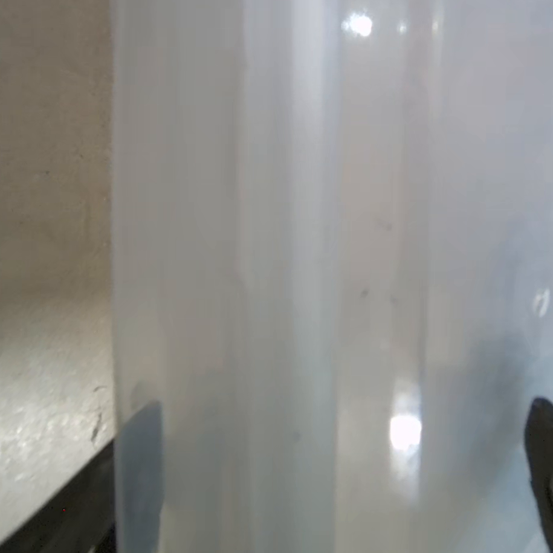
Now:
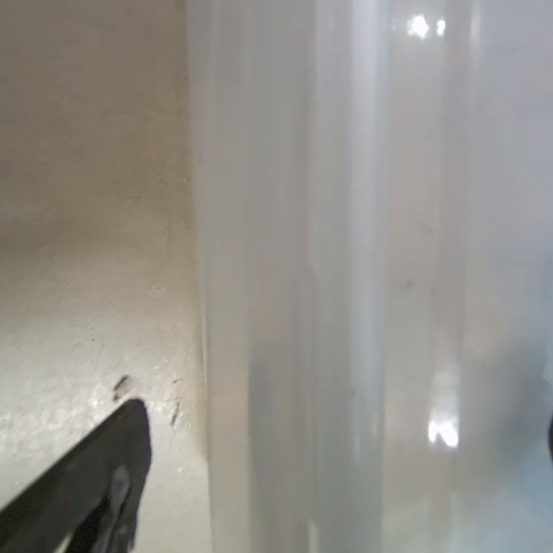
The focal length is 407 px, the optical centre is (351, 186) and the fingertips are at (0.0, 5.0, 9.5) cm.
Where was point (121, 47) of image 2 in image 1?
out of view
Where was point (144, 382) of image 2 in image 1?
[56, 392]
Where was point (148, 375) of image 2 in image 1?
[61, 383]
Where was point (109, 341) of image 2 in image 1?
[10, 344]
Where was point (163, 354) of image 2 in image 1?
[81, 357]
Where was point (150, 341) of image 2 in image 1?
[63, 342]
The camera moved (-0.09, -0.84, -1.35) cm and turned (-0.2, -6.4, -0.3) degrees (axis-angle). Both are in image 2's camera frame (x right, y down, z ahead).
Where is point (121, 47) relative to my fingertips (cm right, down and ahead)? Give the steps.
In image 1: out of view, so can't triangulate
Depth by eye ~ 13.1 cm
Right of the camera ~ -7.4 cm
Down from the camera ~ -4.2 cm
From the fingertips = (right, down, depth) - fingertips = (-7.4, -4.2, 13.1) - (0.0, 5.0, 9.5) = (-7.4, -9.2, 3.6) cm
Between the fingers? no
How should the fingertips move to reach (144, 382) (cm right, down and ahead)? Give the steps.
In image 1: (56, 392)
Lens distortion: small
Without the rotation = (56, 392) rotated by (0.2, 6.4, 0.3) degrees = (120, 375)
Shift in x = 120 - 144 = -24 px
Pixels from centre = 120 - 351 = -231 px
Depth = (focal length * move right - pixels from centre * move ahead) / shift = (407 * (-0.09) - (-231) * (-1.35)) / (-24) = (-36.63 - 311.85) / (-24) = -348.48 / (-24) = 14.5 cm
Right of the camera ~ -7.4 cm
Down from the camera ~ 6.6 cm
From the fingertips = (right, down, depth) - fingertips = (-7.4, 6.6, 14.5) - (0.0, 5.0, 9.5) = (-7.4, 1.6, 5.0) cm
Between the fingers? no
